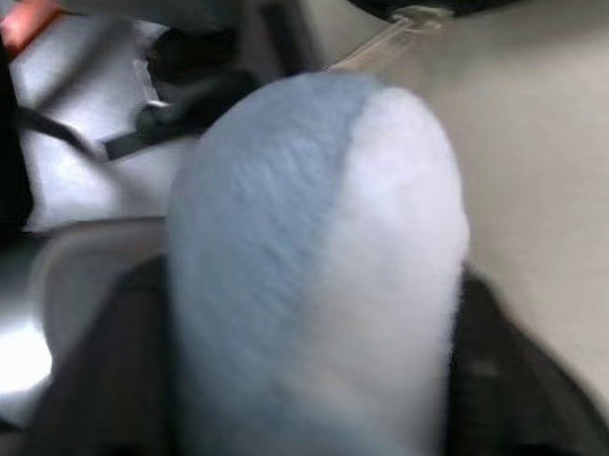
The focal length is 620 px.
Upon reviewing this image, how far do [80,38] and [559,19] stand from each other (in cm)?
81.0

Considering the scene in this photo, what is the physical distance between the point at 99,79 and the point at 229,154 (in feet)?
2.79

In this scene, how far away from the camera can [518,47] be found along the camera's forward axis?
6.58 inches

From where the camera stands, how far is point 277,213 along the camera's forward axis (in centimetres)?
6.5

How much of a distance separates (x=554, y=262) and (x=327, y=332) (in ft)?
0.40

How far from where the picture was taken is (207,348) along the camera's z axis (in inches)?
2.57

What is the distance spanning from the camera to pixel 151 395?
0.06 m

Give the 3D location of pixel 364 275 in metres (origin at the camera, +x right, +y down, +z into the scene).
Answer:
(0.006, 0.005, 0.064)

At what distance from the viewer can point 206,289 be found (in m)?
0.07

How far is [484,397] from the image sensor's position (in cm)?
6.6

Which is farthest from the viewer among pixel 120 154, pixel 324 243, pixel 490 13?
pixel 120 154

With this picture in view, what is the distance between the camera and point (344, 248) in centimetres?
6.4

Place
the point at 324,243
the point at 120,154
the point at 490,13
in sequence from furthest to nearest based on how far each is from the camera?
1. the point at 120,154
2. the point at 490,13
3. the point at 324,243

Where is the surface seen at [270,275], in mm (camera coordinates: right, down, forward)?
(-4, 5, 64)

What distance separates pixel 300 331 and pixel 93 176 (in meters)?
0.85

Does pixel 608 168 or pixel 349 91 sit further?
pixel 608 168

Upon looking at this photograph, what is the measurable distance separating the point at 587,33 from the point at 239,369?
14.6 centimetres

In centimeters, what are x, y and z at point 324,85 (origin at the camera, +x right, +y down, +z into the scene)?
(0.2, -1.7, 7.4)

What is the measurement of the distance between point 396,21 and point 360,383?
0.406 feet

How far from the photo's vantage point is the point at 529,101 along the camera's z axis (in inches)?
6.60

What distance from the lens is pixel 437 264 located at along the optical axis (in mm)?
70

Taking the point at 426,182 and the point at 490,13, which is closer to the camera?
the point at 426,182

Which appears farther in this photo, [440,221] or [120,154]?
[120,154]
